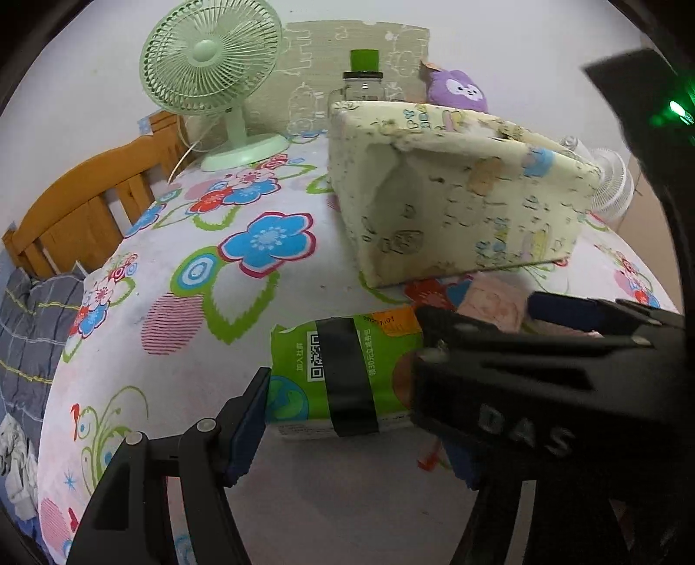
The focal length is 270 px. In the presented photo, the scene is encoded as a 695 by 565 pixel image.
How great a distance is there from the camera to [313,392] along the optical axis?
10.3 centimetres

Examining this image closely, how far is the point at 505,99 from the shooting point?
1.553 ft

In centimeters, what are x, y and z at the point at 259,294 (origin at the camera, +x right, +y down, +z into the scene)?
(-6.0, -0.6, 17.3)

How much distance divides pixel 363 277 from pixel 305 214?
0.111 meters

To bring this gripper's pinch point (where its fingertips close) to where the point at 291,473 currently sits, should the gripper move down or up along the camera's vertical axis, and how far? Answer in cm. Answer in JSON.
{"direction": "down", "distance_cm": 4.0}

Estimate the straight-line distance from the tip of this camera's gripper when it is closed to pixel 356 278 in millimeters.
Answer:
71

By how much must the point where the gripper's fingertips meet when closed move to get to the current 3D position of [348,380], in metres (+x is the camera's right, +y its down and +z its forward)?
(-0.001, -0.004, -0.025)

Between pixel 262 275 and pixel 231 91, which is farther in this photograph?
pixel 231 91

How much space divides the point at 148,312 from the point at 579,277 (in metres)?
0.369

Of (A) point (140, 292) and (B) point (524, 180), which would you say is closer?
(B) point (524, 180)

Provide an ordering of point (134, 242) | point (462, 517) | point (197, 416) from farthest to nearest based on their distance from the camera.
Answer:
point (134, 242) → point (197, 416) → point (462, 517)

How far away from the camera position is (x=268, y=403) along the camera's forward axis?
0.100m

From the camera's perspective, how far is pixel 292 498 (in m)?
0.092

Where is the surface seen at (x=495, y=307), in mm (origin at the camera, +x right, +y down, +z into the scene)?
(77, 2, 127)

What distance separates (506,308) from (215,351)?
0.544 ft

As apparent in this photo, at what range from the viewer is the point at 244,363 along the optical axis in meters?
0.138

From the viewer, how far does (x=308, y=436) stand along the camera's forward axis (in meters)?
0.105

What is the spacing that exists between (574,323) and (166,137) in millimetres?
701

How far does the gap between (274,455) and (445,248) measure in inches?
5.66

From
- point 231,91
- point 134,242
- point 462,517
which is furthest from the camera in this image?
point 231,91

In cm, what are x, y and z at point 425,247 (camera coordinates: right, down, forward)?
(4.3, -3.2, 14.4)

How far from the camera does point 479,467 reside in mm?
57

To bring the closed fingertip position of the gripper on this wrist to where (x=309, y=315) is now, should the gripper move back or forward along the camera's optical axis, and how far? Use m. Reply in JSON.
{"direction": "forward", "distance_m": 0.029}

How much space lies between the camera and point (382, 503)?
90 millimetres

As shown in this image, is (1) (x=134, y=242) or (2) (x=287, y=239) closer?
(2) (x=287, y=239)

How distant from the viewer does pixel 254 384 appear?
0.099m

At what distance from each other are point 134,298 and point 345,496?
0.219m
